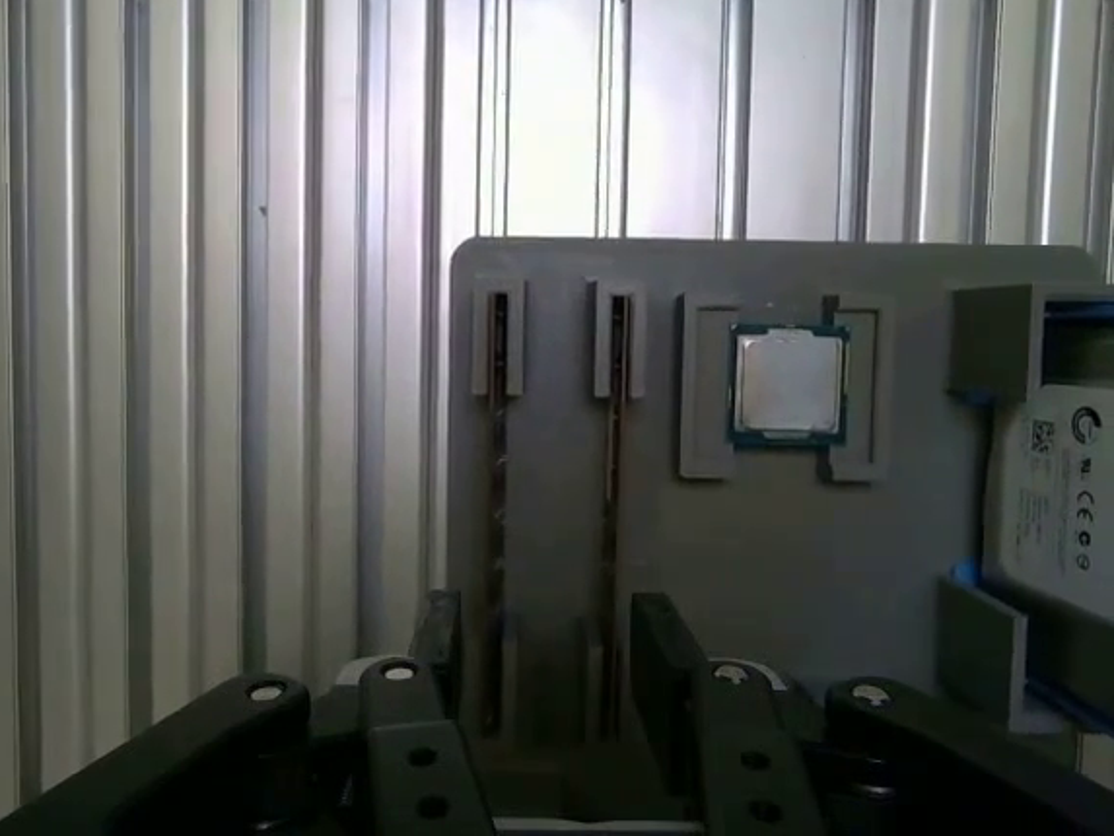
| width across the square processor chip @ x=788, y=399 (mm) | 34 |
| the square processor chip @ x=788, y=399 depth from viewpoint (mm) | 234 |
